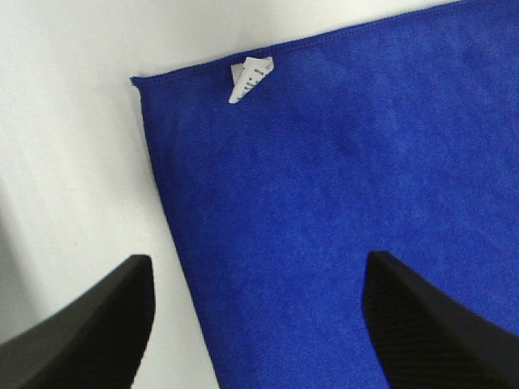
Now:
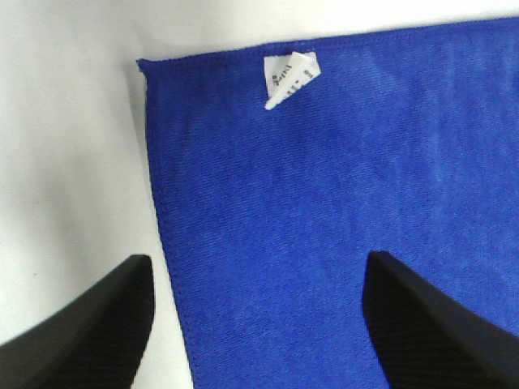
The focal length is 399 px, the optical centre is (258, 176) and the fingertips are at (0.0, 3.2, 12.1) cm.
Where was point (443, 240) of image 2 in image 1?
[418, 205]
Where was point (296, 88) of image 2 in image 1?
[252, 84]
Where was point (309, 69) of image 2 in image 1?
[258, 68]
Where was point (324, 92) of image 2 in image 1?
[283, 87]
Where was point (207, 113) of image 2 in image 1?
[189, 112]
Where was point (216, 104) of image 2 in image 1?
[196, 104]
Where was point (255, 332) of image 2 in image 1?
[251, 290]
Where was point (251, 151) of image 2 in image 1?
[229, 139]
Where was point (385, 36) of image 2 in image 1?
[331, 36]
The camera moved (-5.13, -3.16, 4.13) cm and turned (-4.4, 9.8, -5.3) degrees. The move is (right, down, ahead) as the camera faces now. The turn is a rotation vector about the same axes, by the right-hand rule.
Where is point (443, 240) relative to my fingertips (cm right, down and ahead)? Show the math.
In image 1: (418, 205)
Lens distortion: small
With the camera's turn undone = (418, 205) rotated by (4.4, -9.8, 5.3) degrees = (341, 184)
Parallax in x = 341 - 443 = -102 px
Pixels from centre = 341 - 258 = 83 px
Depth = (focal length * move right - pixels from centre * move ahead) / parallax = (399 * (-5.13) - 83 * 4.13) / (-102) = (-2046.87 - 342.79) / (-102) = -2389.66 / (-102) = 23.4 cm
Right of the camera = (x - centre x) * depth / focal length = (443 - 258) * 23.4 / 399 = 10.8 cm
Down from the camera = (y - centre y) * depth / focal length = (240 - 176) * 23.4 / 399 = 3.8 cm
Offset = (right, down, depth) - fingertips = (10.8, 3.8, 23.4) - (0.0, 3.2, 12.1) = (10.8, 0.6, 11.3) cm
Is that point where the fingertips would close? no
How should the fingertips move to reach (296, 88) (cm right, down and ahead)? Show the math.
In image 1: (252, 84)
Lens distortion: small
With the camera's turn undone = (252, 84) rotated by (4.4, -9.8, 5.3) degrees = (192, 46)
Parallax in x = 192 - 296 = -104 px
Pixels from centre = 192 - 258 = -66 px
Depth = (focal length * move right - pixels from centre * move ahead) / parallax = (399 * (-5.13) - (-66) * 4.13) / (-104) = (-2046.87 - (-272.58)) / (-104) = -1774.29 / (-104) = 17.1 cm
Right of the camera = (x - centre x) * depth / focal length = (296 - 258) * 17.1 / 399 = 1.6 cm
Down from the camera = (y - centre y) * depth / focal length = (88 - 176) * 17.1 / 399 = -3.8 cm
Offset = (right, down, depth) - fingertips = (1.6, -3.8, 17.1) - (0.0, 3.2, 12.1) = (1.6, -7.0, 5.0) cm
Is that point where the fingertips would close? no
